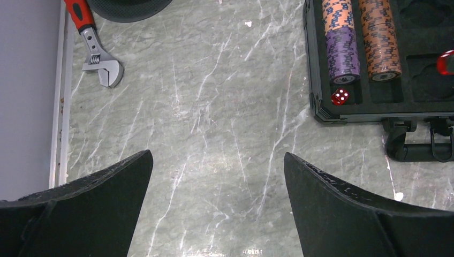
- how much to nudge the hand left or right for the red die located at (339, 96)
Answer in a sentence.
- The off-center distance of the red die located at (339, 96) from the gripper centerline is 16.0 centimetres right.
- How far away along the pointing direction is the red-handled steel wrench located at (101, 63) from the gripper fingertips? Answer in a sentence.
- Counting only the direction the gripper points, the red-handled steel wrench located at (101, 63) is ahead of the jaw tips by 25.3 centimetres.
- Should you shift left or right to be lined up with the case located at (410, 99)? Answer in a sentence.
- From the hand's current position, the case is to the right.
